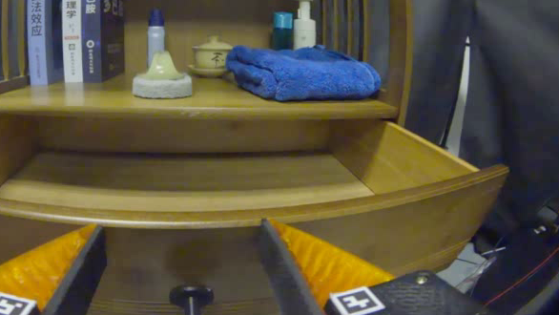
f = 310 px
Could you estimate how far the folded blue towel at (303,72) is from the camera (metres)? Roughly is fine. 0.35 metres.
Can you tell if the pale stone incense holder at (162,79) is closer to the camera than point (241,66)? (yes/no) Yes.
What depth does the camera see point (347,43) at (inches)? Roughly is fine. 19 inches.
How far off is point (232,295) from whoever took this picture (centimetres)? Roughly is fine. 17 centimetres.
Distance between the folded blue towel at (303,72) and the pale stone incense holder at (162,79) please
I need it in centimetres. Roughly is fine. 17 centimetres.
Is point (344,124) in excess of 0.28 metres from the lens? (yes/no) Yes.
